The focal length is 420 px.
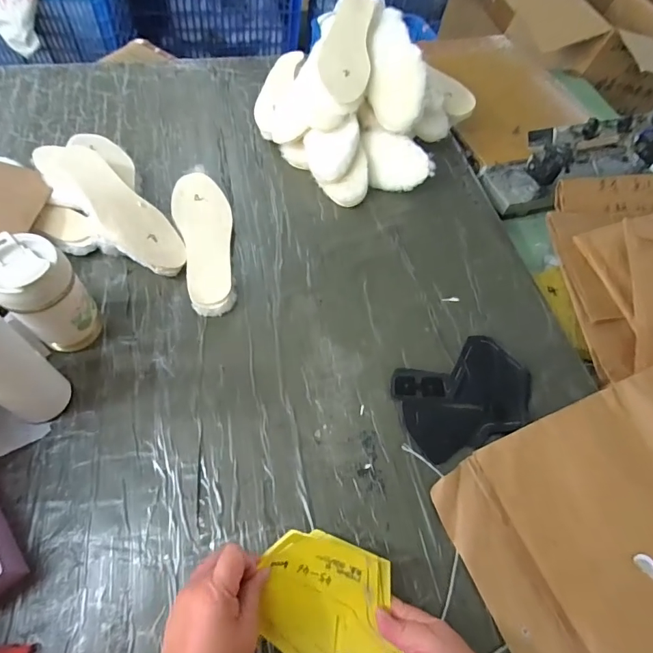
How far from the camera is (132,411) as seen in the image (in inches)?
20.75

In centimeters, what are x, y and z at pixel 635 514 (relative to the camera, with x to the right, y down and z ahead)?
(34.8, 21.1, 49.5)

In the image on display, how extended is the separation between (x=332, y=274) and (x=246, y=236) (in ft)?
0.502

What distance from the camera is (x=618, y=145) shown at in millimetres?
802

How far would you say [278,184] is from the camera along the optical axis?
73.0 cm

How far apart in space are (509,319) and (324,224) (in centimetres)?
32.5

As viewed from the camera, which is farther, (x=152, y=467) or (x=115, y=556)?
(x=152, y=467)

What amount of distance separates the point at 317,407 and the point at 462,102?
62.6 cm

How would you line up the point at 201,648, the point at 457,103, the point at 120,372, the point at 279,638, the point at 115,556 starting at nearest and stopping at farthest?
the point at 201,648, the point at 279,638, the point at 115,556, the point at 120,372, the point at 457,103

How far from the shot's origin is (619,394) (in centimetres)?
55.0

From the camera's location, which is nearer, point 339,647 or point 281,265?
point 339,647

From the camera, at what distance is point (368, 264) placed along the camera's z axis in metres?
0.668

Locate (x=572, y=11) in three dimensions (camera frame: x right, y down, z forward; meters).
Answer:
(0.602, -0.774, 1.036)

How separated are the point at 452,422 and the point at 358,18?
67.2 cm

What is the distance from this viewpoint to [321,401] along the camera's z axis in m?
0.560

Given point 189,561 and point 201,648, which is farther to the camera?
point 189,561

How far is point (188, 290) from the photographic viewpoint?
59.5cm

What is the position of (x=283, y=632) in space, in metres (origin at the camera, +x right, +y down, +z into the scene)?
(-0.040, 0.283, 0.395)

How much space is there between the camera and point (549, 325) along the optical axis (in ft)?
2.098

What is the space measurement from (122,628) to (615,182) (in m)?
0.950

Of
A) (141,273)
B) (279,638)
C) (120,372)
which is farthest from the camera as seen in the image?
(141,273)

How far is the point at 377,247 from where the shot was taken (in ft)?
2.245

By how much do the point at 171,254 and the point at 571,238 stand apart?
62.2cm
